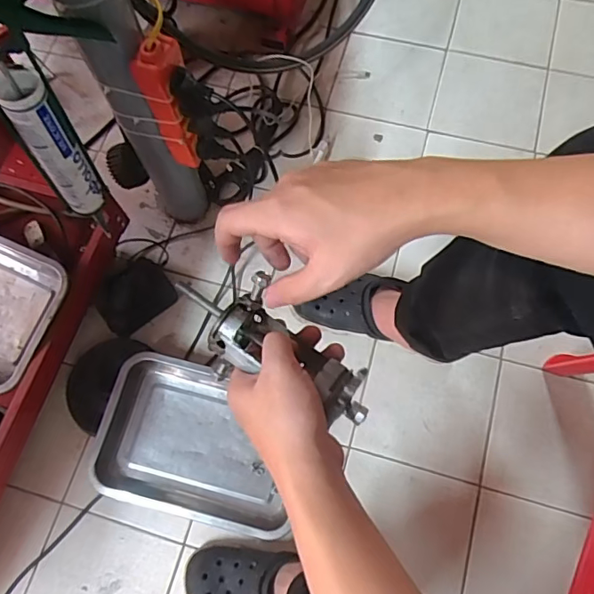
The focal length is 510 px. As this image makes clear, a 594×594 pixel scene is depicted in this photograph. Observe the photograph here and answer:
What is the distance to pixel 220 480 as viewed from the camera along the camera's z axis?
785 millimetres

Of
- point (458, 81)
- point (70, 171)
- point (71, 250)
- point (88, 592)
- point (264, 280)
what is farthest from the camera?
point (458, 81)

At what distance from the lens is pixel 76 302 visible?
78.3cm

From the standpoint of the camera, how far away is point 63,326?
773 millimetres

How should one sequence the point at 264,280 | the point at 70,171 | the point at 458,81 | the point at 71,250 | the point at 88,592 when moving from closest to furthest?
the point at 264,280 < the point at 70,171 < the point at 88,592 < the point at 71,250 < the point at 458,81

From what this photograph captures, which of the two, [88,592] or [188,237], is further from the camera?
[188,237]

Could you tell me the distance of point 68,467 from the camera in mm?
816

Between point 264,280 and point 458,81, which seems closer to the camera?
point 264,280

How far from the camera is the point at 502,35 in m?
1.055

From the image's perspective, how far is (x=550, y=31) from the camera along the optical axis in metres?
1.052

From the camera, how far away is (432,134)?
98.2cm

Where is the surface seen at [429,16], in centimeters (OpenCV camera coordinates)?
(28.1, -59.3, 107.9)

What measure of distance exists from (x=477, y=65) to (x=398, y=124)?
221 mm

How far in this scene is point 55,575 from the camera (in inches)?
29.93

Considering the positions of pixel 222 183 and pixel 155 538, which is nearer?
pixel 155 538

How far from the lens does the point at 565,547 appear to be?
724mm

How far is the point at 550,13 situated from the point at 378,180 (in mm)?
1066

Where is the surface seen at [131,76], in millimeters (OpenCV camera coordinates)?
(-196, -260, 604)

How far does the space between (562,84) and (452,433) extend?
2.395 feet

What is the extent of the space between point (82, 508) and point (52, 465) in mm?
84

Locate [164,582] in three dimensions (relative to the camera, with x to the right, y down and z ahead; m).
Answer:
(-0.195, 0.422, 0.753)

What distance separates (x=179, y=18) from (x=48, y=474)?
0.953 metres

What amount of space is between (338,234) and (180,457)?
611 mm
